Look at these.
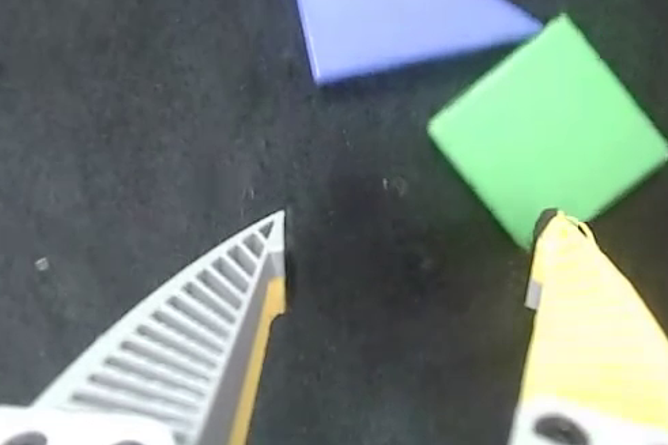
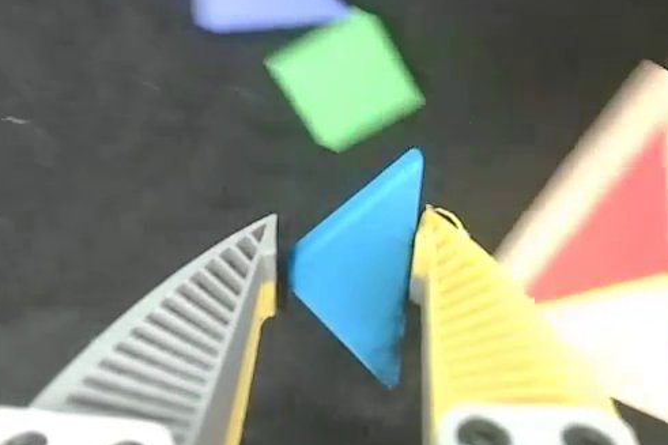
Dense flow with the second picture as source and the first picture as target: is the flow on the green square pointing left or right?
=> right
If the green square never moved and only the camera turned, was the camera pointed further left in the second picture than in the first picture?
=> no
